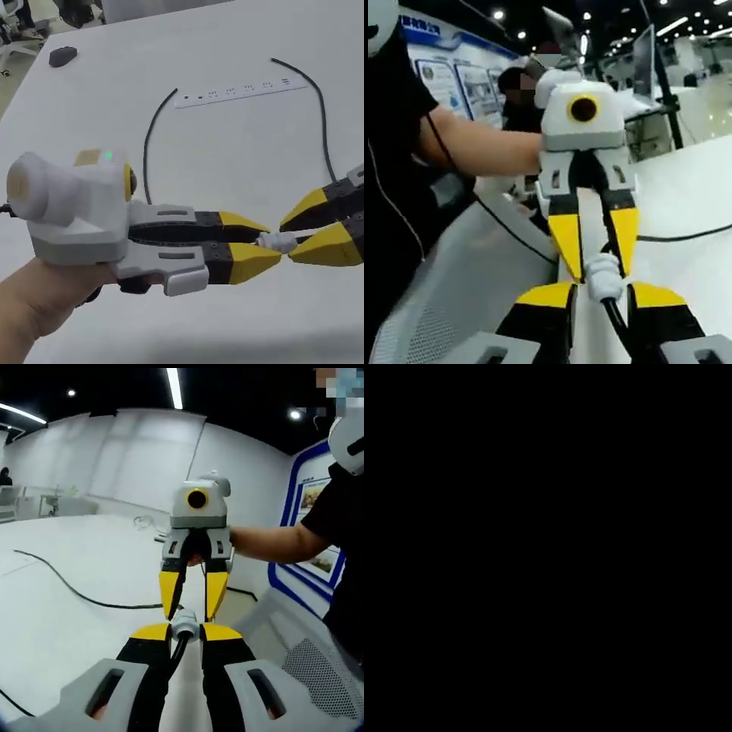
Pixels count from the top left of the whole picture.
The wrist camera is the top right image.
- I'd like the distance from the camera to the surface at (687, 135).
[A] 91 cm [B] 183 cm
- [B]
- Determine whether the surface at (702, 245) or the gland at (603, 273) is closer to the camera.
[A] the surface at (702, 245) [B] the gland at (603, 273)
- [B]
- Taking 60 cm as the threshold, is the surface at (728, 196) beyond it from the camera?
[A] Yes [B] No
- [B]
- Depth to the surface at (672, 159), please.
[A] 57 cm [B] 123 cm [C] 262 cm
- [A]
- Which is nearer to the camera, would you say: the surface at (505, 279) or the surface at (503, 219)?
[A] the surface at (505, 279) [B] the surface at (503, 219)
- [A]
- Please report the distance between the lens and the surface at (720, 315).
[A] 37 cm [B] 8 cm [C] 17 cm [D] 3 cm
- [C]
